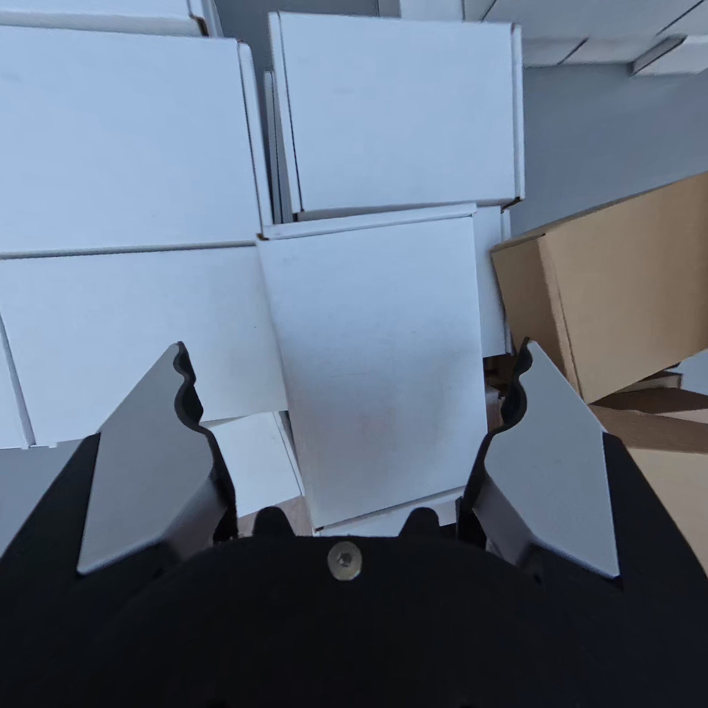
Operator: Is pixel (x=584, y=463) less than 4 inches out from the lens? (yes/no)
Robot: yes
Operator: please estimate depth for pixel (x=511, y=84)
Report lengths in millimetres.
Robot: 193 millimetres
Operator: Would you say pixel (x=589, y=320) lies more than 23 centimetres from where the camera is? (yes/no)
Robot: no
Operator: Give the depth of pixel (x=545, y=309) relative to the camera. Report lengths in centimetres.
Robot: 17.4 centimetres
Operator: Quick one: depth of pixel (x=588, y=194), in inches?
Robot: 15.5 inches
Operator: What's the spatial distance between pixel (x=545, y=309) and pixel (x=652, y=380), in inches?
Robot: 5.9 inches
